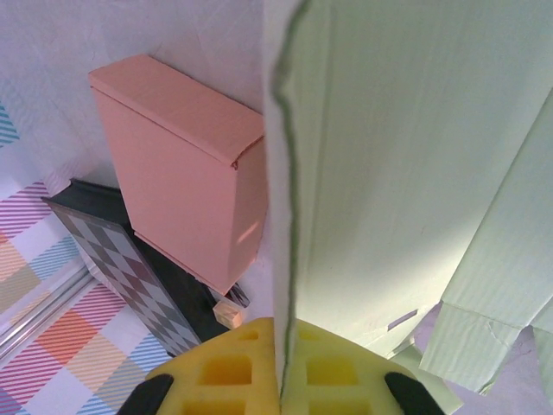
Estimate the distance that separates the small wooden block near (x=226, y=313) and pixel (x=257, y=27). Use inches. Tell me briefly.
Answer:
distance from the small wooden block near (x=226, y=313) to pixel (x=257, y=27) is roughly 12.6 in
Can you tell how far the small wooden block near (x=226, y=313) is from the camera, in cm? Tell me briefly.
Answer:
Measured from the camera, the small wooden block near (x=226, y=313) is 39.7 cm away.
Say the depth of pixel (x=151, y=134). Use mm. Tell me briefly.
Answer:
The distance between the lens and pixel (x=151, y=134) is 185 mm.
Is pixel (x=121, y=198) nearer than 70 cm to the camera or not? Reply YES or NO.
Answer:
YES
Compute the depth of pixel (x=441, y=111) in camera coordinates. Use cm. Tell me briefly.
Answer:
The range from the camera to pixel (x=441, y=111) is 12.1 cm.
